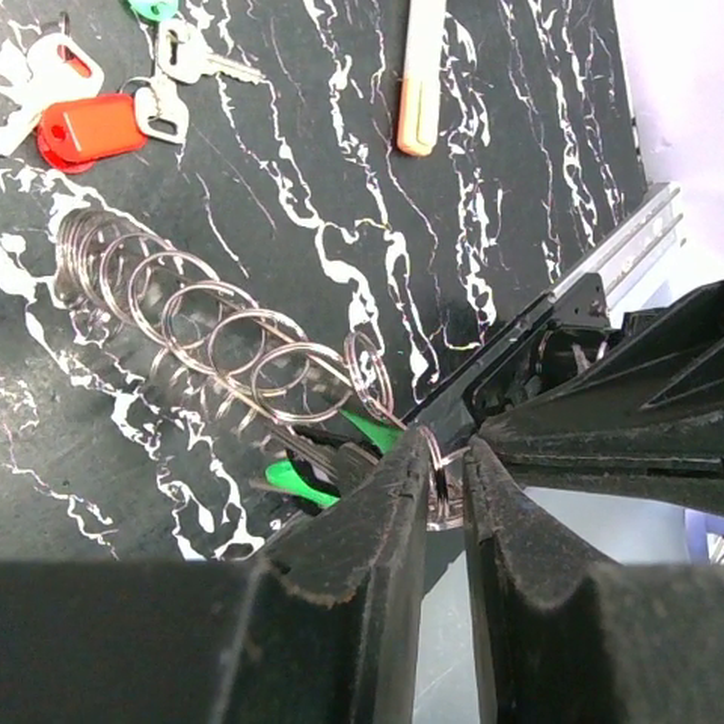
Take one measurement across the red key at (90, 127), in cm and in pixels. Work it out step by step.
True size ≈ 2.2 cm
Edge pixels: (85, 100), (96, 158)
Apparent size = √((96 − 85)² + (158 − 100)²) = 59 px
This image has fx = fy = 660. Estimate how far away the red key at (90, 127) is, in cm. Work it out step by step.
Distance = focal length × true size / apparent size = 660 × 2.2 / 59 = 24.6 cm
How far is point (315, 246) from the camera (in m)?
0.356
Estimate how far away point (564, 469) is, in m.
0.151
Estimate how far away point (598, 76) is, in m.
0.562
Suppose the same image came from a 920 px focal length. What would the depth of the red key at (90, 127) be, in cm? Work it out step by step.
Distance = focal length × true size / apparent size = 920 × 2.2 / 59 = 34.3 cm
